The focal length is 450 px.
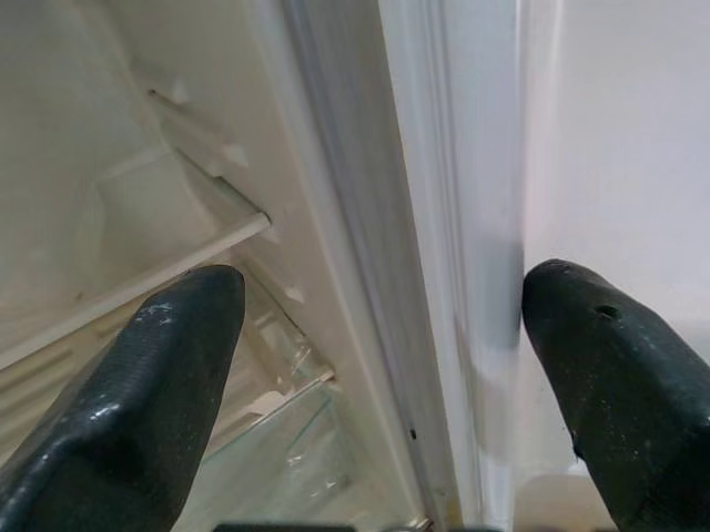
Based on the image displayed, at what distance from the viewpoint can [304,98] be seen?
0.553 ft

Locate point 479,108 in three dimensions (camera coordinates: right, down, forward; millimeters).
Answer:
(22, -29, 82)

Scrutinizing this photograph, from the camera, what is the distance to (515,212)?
0.09 metres

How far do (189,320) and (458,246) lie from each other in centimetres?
5.4

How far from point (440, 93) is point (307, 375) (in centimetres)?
38.0

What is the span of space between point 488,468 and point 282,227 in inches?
7.34

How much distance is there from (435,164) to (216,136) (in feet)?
0.82

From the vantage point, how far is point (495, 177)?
0.286ft

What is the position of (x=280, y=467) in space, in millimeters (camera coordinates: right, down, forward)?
(-83, 216, 481)

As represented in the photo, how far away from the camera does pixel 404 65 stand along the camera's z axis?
0.273 feet

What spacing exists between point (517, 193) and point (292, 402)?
0.39 metres

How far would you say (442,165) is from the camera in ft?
0.29

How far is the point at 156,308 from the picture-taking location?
72mm

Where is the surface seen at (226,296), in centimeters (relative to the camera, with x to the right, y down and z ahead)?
(-2.6, 0.6, 8.9)

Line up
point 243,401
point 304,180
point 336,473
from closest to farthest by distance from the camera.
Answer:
1. point 304,180
2. point 243,401
3. point 336,473

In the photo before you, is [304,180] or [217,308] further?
[304,180]

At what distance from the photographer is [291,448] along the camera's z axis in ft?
1.56

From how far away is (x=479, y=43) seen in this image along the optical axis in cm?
7.6

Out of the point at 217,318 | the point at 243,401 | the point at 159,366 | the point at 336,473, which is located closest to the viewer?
the point at 159,366

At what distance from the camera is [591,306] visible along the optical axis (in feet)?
0.25

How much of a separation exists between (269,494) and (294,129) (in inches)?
17.22

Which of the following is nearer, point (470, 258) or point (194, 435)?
point (194, 435)

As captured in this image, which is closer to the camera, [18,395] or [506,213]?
[506,213]
